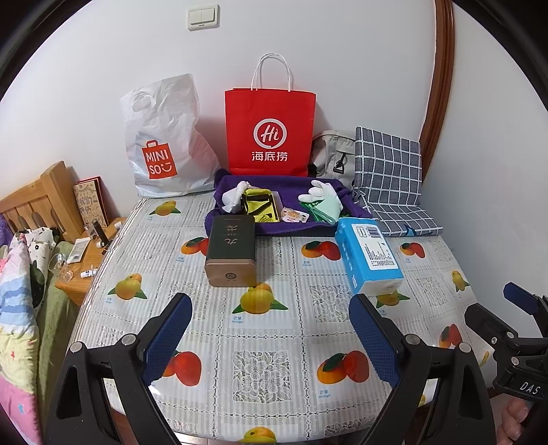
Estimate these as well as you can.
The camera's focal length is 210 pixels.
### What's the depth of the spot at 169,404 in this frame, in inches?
Its depth is about 7.7 inches.

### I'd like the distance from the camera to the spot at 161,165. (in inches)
Its depth is about 17.3 inches.

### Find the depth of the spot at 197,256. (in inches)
Estimated at 15.6 inches.

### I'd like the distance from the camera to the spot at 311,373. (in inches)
Roughly 9.8 inches from the viewpoint.

